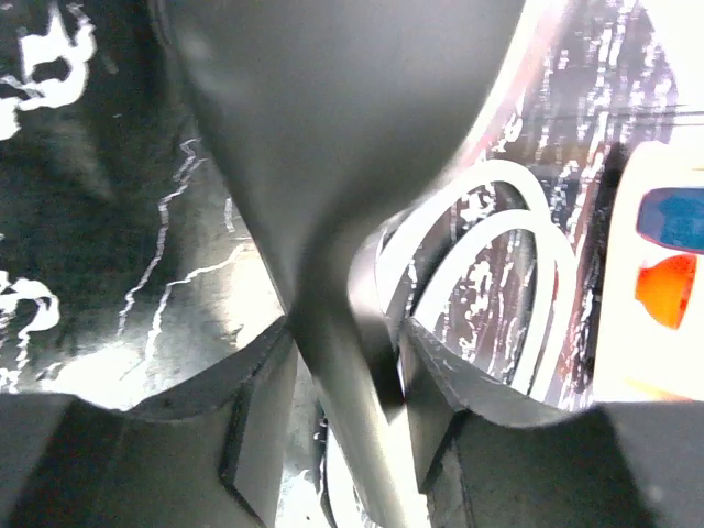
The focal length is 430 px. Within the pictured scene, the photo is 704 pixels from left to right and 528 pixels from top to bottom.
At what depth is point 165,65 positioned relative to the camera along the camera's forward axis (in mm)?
142

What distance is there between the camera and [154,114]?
0.143 metres

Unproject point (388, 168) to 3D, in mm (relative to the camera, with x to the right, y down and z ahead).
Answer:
(6, -18, 77)

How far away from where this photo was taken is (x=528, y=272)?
0.396 meters

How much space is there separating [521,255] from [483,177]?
122mm

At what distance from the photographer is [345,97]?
0.246 feet

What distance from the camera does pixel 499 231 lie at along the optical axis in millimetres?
327

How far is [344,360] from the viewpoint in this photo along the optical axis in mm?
115

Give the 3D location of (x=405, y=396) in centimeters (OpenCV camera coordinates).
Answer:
(1.5, 3.8, 12.6)

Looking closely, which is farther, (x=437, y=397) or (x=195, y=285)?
(x=195, y=285)

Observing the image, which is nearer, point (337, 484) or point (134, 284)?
point (134, 284)

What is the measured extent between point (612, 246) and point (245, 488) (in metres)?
0.565

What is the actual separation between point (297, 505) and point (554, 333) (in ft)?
1.108

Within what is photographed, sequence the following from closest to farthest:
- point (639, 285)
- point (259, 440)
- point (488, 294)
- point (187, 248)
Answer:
point (259, 440), point (187, 248), point (488, 294), point (639, 285)

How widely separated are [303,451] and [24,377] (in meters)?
0.138

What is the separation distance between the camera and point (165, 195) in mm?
151

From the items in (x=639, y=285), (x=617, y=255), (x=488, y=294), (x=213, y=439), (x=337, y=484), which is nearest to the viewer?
(x=213, y=439)

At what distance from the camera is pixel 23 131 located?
4.70 inches

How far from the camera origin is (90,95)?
0.423ft

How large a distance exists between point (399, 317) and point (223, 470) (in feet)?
0.662

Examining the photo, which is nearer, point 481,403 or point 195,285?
point 481,403

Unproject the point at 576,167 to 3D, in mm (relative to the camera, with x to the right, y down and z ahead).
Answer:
(227, -102, 432)

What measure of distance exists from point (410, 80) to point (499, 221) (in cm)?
27.5
